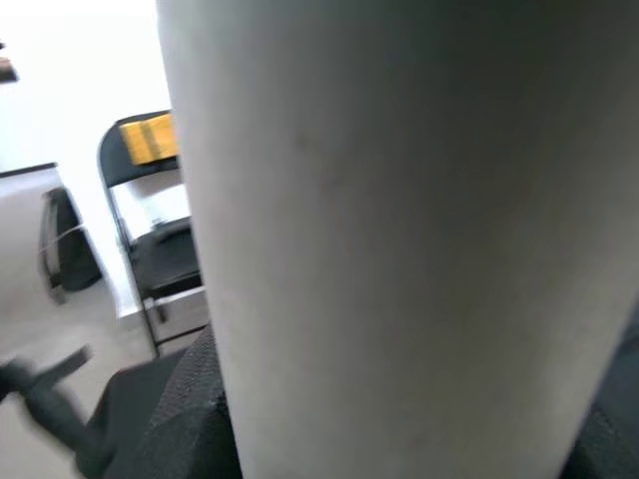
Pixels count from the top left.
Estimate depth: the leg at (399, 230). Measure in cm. 4.1 cm
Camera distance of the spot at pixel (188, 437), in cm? 6.1 cm
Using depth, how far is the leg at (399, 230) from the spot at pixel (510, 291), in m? 0.014 m
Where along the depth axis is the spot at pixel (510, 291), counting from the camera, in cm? 4.4 cm
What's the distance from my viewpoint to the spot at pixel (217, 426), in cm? 6.2 cm
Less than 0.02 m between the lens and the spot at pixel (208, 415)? No
